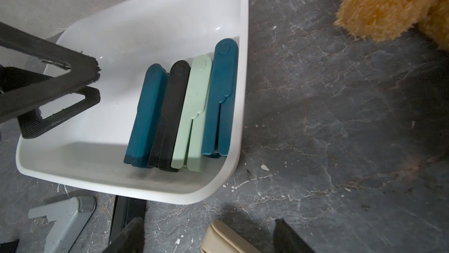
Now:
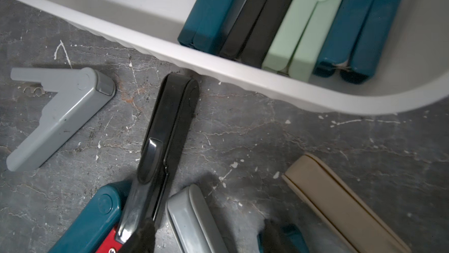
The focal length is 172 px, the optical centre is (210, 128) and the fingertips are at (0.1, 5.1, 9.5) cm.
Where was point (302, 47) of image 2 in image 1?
[190, 149]
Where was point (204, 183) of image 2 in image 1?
out of view
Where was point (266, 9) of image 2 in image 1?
[168, 131]
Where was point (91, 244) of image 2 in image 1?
out of view
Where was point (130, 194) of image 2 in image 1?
out of view
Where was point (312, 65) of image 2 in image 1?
[199, 158]
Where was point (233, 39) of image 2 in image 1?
[152, 154]
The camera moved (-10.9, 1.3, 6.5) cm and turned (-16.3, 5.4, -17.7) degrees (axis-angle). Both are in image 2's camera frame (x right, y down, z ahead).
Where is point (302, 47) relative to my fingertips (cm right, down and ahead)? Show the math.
In image 1: (190, 149)
Lens distortion: small
Without the rotation = (190, 149) rotated by (16.3, -5.4, 17.7) degrees = (175, 91)
Disparity in x = 175 - 302 = -127 px
Pixels from centre = 175 - 210 = -35 px
Depth = (focal length * move right - pixels from centre * move ahead) / disparity = (172 * (-10.9) - (-35) * 6.5) / (-127) = (-1874.8 - (-227.5)) / (-127) = -1647.3 / (-127) = 13.0 cm
Right of the camera ~ 7.1 cm
Down from the camera ~ -5.7 cm
From the fingertips = (right, down, depth) - fingertips = (7.1, -5.7, 13.0) - (0.1, 5.1, 9.5) = (7.0, -10.8, 3.5) cm
Between the fingers? no
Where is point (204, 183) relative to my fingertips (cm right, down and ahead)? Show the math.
In image 1: out of view, so can't triangulate
Depth by eye ~ 16.5 cm
Right of the camera ~ -0.6 cm
Down from the camera ~ 4.9 cm
From the fingertips = (right, down, depth) - fingertips = (-0.6, 4.9, 16.5) - (0.1, 5.1, 9.5) = (-0.7, -0.2, 7.0) cm
Between the fingers? no
